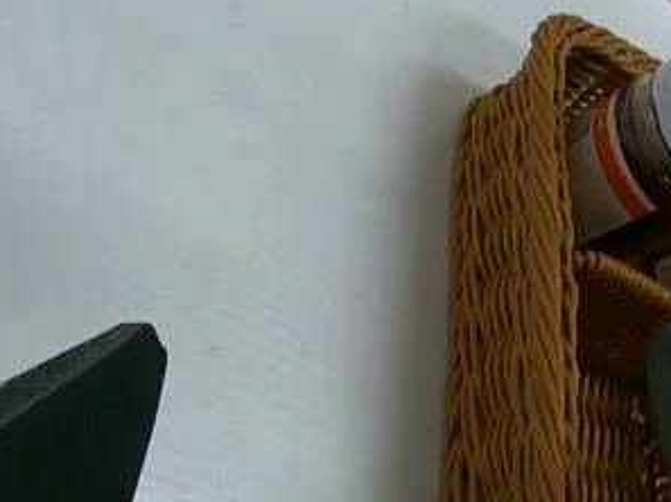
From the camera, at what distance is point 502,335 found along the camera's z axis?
30.1 centimetres

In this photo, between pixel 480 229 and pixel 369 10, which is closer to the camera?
pixel 480 229

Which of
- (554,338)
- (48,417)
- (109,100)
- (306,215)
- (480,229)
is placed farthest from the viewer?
(480,229)

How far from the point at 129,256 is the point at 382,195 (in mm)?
108

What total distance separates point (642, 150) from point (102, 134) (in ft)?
0.602

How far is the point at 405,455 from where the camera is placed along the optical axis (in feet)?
0.975

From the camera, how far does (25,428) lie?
105 mm

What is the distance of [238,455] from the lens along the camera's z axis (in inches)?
10.42

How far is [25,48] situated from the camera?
0.283 meters

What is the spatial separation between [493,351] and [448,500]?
52 mm

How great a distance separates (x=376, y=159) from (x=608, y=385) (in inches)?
5.30

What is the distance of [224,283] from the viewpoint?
0.939ft

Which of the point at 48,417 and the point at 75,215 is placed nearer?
the point at 48,417

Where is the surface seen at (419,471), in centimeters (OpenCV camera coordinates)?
(2.9, 7.5, 29.7)

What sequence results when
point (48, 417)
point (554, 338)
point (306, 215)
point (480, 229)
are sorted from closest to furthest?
point (48, 417) → point (554, 338) → point (306, 215) → point (480, 229)

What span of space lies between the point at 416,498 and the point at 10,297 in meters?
0.141

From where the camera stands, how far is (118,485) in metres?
0.134

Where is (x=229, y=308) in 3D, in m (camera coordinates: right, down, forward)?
(-0.033, 0.018, 0.284)

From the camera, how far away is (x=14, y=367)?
0.792ft

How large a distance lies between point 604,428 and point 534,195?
0.109 meters

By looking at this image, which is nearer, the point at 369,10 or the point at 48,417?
the point at 48,417

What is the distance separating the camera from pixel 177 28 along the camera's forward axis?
31.9cm

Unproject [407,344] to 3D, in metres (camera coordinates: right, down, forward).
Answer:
(0.027, 0.034, 0.318)
